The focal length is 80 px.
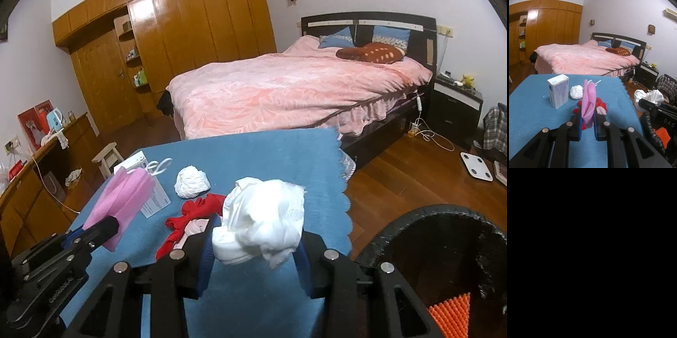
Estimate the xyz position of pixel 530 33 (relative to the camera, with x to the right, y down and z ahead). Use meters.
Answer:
(-2.013, -1.729, 1.597)

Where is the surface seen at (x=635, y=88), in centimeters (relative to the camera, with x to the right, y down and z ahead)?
(86.2, 7.3, 145.2)

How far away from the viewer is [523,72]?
1466mm

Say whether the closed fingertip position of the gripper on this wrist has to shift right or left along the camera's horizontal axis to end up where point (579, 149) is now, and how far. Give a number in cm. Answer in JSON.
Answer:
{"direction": "left", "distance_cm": 2.1}

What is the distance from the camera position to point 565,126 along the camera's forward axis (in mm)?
69

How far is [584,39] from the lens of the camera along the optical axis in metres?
2.948

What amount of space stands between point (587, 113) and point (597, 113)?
13 mm

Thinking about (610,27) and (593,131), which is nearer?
(593,131)

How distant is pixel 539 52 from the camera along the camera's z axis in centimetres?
99.0

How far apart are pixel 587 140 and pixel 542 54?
3.296ft

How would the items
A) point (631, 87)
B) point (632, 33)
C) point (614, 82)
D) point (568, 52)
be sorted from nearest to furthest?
point (614, 82)
point (568, 52)
point (631, 87)
point (632, 33)

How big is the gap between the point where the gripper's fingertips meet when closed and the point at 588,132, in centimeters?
10.6

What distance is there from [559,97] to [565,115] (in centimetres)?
5.8

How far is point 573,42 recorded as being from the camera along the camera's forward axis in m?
3.055

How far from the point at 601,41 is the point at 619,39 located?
1.734 ft

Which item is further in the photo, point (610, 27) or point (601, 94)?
point (610, 27)

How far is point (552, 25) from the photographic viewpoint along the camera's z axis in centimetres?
200.5

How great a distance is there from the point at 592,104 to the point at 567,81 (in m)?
0.133

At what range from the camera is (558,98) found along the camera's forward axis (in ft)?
0.708

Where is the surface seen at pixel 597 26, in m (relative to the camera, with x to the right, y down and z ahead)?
(0.187, -2.105, 2.348)

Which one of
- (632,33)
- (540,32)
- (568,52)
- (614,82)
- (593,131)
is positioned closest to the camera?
(593,131)

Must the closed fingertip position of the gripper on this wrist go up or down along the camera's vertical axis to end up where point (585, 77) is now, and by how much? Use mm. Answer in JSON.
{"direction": "up", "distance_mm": 76}

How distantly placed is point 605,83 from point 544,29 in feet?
9.755

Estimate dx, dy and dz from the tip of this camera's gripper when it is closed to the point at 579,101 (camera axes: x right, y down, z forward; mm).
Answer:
(-37, 19, 139)

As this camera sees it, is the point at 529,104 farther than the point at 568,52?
No

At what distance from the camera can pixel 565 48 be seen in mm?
1200

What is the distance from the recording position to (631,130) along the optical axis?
62mm
